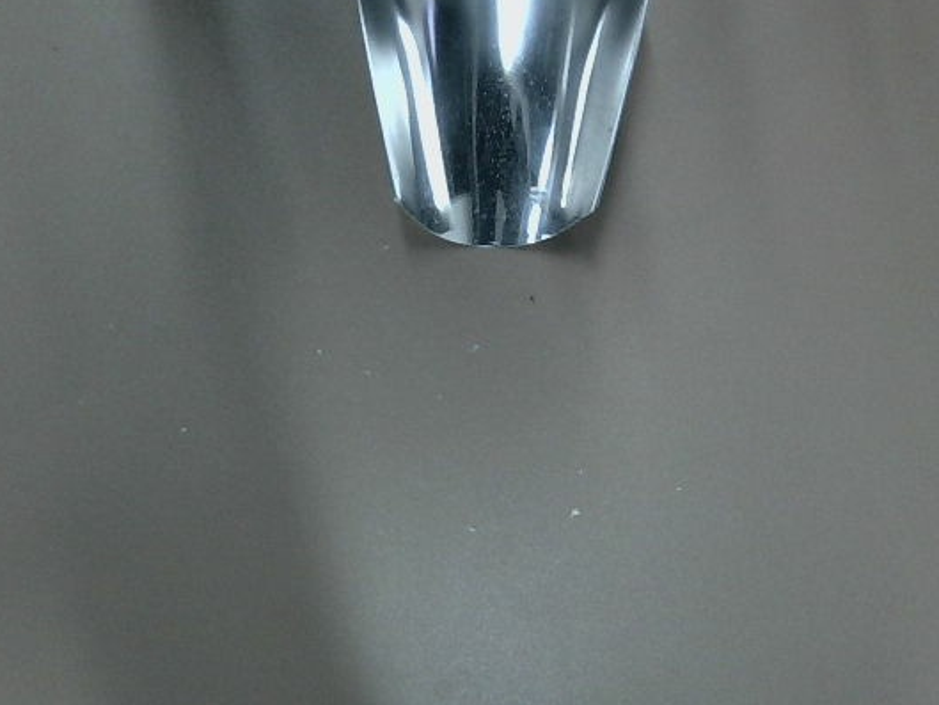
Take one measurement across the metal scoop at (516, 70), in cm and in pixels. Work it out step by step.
True size ≈ 8.8 cm
Edge pixels: (371, 70), (631, 70)
Apparent size = 631 − 371 = 260 px
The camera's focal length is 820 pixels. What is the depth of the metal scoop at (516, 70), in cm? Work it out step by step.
Distance = focal length × true size ÷ apparent size = 820 × 8.8 ÷ 260 = 27.8 cm
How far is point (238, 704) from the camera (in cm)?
29.4
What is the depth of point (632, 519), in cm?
30.3
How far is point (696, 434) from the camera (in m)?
0.304
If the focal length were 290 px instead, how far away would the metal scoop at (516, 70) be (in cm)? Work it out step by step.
Distance = focal length × true size ÷ apparent size = 290 × 8.8 ÷ 260 = 9.8 cm
